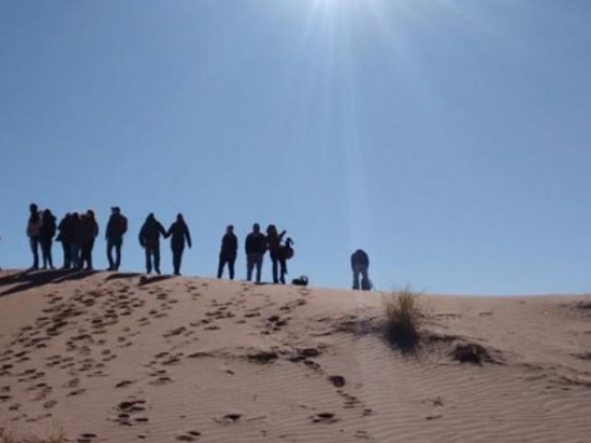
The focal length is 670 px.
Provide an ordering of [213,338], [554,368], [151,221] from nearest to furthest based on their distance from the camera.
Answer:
[554,368] < [213,338] < [151,221]

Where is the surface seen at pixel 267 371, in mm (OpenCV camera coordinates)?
(-353, 1840, 8313)

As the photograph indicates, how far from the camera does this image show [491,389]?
765 centimetres

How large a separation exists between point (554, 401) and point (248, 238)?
9.98m

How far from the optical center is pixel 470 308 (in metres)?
11.1

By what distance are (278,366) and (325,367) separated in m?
0.58

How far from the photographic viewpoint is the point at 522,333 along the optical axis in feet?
31.6

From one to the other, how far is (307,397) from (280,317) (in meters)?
3.45

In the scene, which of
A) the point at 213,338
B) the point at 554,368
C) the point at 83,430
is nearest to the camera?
the point at 83,430

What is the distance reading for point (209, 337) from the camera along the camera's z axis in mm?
9908

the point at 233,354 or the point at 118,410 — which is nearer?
the point at 118,410

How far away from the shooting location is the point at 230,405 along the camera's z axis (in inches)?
284

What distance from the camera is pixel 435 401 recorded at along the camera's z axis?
24.0ft

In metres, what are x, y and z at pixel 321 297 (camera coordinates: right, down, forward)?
(0.45, 1.38, 12.34)

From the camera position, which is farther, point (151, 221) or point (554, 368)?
point (151, 221)

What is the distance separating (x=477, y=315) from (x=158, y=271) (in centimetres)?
825

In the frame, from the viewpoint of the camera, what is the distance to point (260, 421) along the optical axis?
6.76 metres

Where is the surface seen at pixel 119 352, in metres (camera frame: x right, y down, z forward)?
(-2.54, 1.90, 9.57)

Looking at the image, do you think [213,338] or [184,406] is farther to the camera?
[213,338]

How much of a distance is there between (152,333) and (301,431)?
4.60 metres

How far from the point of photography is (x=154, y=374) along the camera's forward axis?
27.6ft

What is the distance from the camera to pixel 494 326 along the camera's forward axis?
32.9 feet

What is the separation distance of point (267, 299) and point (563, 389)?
5.83 metres
